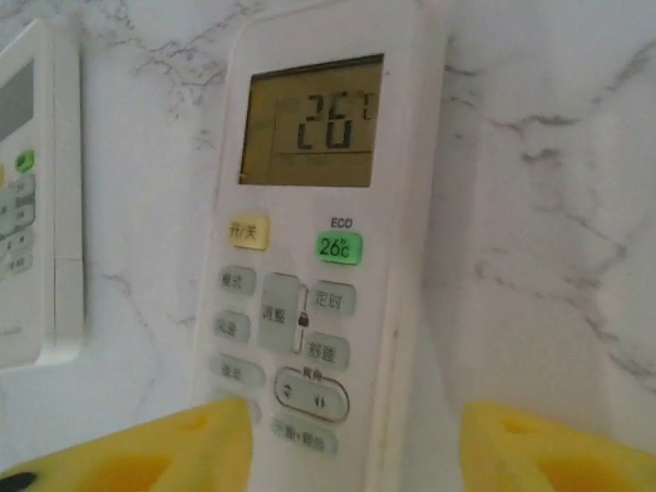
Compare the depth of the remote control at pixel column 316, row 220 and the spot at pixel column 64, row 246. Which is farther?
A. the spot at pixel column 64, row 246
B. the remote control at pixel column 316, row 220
A
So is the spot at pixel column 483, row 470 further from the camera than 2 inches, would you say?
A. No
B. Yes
B
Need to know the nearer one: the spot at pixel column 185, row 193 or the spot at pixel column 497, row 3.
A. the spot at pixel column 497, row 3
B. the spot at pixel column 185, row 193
A
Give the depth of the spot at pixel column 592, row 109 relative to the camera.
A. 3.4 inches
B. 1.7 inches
A
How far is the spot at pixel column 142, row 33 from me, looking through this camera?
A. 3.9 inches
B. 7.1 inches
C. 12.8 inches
B
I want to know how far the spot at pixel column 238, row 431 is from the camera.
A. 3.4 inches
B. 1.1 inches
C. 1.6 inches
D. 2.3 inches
A
